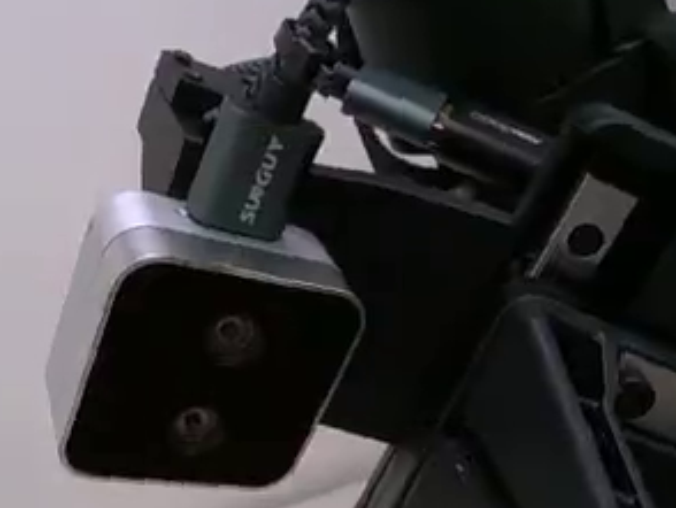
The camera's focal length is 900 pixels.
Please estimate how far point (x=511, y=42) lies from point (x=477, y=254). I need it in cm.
About 7.0 centimetres.

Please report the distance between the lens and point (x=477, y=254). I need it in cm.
The camera is 16.0 centimetres from point (x=477, y=254).

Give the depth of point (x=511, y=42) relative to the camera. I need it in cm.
Depth: 20.8 centimetres.

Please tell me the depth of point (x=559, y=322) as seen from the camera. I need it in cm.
The camera is 13.3 centimetres from point (x=559, y=322).

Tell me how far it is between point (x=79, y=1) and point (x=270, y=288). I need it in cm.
It comes to 72.0 centimetres.

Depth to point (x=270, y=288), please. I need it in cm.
Around 13.4 centimetres.

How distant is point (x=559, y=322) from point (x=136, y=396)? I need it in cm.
It's about 6.4 centimetres.

